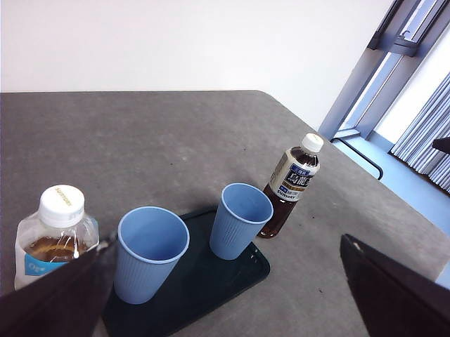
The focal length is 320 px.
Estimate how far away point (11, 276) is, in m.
0.393
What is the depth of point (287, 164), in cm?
52.0
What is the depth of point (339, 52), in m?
1.385
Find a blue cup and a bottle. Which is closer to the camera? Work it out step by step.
Blue cup: pixel (153, 236), depth ≈ 42.4 cm
Bottle: pixel (297, 166), depth ≈ 50.9 cm
Compare the depths: 42.4 < 50.9
Closer to the camera: blue cup
